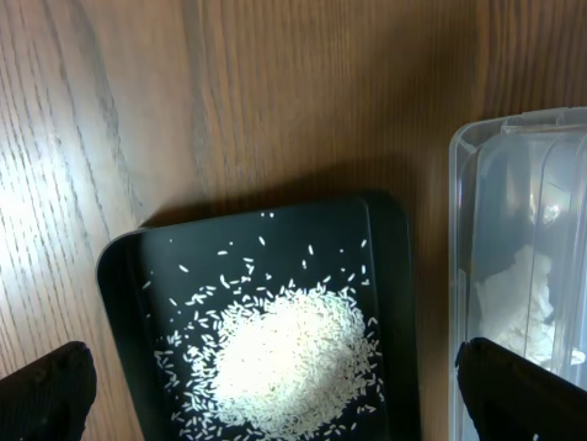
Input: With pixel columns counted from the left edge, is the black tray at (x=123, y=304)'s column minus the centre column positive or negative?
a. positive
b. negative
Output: b
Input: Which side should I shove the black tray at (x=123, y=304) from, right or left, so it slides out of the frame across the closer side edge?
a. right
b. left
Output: a
